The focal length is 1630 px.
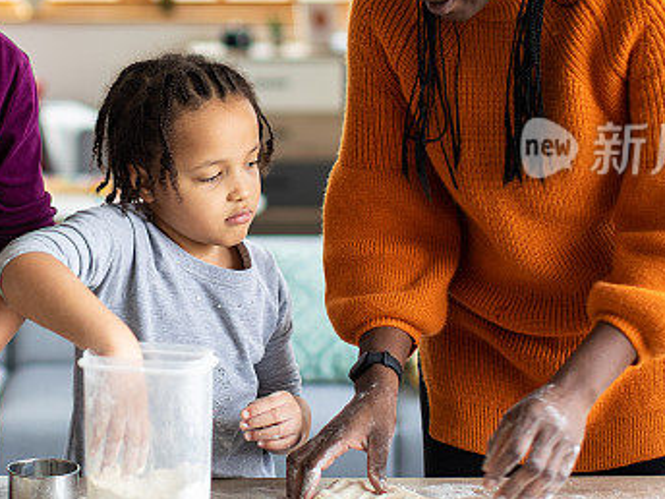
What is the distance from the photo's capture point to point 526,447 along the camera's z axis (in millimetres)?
1462

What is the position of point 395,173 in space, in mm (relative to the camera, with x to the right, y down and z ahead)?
(66, -81, 1748)

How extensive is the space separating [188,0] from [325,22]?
2.36 ft

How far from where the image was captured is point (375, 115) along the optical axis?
68.7 inches

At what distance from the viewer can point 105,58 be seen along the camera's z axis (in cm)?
694

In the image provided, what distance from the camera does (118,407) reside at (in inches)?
57.1

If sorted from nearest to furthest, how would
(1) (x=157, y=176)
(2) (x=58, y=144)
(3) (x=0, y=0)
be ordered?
(1) (x=157, y=176) < (2) (x=58, y=144) < (3) (x=0, y=0)

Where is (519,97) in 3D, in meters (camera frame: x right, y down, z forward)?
(0.18, -0.15, 1.62)

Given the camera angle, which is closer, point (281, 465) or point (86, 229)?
point (86, 229)

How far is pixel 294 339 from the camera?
3429 millimetres

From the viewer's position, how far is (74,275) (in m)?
1.65

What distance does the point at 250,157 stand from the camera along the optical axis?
1881 millimetres

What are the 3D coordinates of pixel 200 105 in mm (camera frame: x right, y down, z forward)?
(-151, -164, 1855)

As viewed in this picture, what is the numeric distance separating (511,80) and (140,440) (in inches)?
20.3

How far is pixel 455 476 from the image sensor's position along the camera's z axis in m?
1.81

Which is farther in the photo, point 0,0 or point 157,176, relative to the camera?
point 0,0

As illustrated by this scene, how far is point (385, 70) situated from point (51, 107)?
479cm

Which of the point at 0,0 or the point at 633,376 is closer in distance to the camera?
the point at 633,376

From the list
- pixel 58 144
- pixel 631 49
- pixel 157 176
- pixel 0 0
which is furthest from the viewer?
pixel 0 0

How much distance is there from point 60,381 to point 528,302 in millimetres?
1955

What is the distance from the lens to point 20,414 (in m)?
3.24

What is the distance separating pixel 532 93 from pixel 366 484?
0.42 metres

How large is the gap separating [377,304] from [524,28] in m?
0.32
